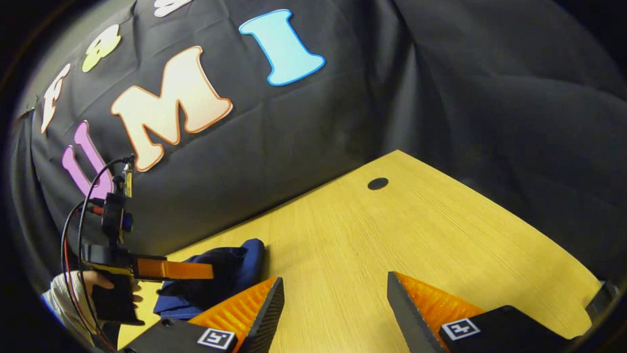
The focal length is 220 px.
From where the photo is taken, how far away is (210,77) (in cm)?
50.7

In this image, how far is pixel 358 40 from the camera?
544 millimetres

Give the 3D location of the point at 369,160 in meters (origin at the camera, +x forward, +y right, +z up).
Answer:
(0.695, 0.186, 0.061)

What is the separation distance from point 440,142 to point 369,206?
17.63 inches

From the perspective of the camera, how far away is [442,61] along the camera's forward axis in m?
0.532

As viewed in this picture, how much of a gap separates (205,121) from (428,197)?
24.08 inches

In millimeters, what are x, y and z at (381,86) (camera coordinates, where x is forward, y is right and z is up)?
(614, 210, 329)

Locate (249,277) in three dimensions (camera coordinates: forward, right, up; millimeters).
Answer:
(357, -126, -214)

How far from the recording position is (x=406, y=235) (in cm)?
34.0

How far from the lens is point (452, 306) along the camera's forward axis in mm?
81

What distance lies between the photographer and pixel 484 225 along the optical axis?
0.881ft

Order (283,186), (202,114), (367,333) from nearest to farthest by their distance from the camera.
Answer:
(367,333)
(202,114)
(283,186)

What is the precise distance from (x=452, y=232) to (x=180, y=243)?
82.8 centimetres

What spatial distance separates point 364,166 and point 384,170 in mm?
84

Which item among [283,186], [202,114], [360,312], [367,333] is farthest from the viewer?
[283,186]

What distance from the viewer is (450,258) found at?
250mm

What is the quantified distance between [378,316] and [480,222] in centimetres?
24.3

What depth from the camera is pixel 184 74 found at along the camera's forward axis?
484 mm

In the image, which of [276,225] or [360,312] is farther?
[276,225]

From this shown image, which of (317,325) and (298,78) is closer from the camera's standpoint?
(317,325)

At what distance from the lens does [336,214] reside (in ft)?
1.643

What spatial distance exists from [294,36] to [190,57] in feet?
1.042

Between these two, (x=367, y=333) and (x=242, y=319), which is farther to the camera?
(x=367, y=333)
